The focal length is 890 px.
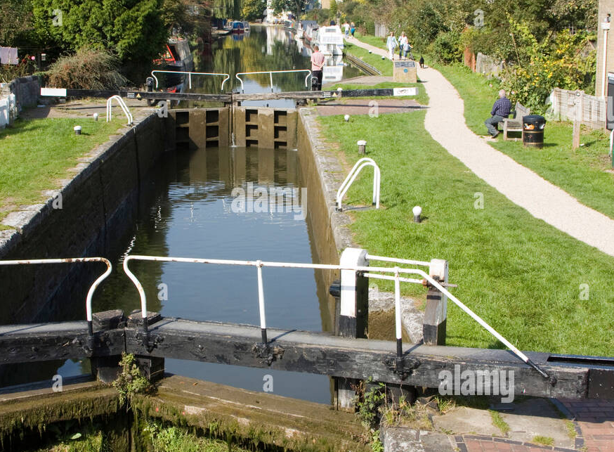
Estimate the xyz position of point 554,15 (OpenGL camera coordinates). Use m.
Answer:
(8.09, 6.90, -29.67)

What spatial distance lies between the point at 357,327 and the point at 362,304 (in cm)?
25

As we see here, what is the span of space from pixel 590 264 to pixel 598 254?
2.08ft

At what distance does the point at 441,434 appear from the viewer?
7.08 m

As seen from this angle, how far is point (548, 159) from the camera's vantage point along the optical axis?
63.6 feet

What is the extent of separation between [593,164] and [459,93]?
1436cm

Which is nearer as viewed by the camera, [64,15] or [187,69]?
[64,15]

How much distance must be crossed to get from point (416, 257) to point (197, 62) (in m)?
52.4

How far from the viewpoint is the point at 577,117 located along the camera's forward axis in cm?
2011

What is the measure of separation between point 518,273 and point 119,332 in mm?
5275

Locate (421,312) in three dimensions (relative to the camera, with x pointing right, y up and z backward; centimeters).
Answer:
(121, -92, -951)

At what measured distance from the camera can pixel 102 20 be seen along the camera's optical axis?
33.7 meters

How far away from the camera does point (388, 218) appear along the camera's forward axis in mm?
13802

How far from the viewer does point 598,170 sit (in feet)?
58.3

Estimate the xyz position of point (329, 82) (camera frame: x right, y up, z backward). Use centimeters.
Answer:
(99, 645, -4033)

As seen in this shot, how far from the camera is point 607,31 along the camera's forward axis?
76.7ft

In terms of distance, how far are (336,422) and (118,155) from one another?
1546cm

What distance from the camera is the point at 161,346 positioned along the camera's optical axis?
8.12 m

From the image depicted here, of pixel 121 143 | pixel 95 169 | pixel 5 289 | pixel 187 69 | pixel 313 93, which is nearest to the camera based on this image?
pixel 5 289

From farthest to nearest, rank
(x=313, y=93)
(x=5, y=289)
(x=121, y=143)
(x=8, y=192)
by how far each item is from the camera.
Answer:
1. (x=313, y=93)
2. (x=121, y=143)
3. (x=8, y=192)
4. (x=5, y=289)

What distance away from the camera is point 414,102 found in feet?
97.6

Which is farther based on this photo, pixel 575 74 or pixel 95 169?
pixel 575 74

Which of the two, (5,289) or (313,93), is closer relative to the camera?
(5,289)
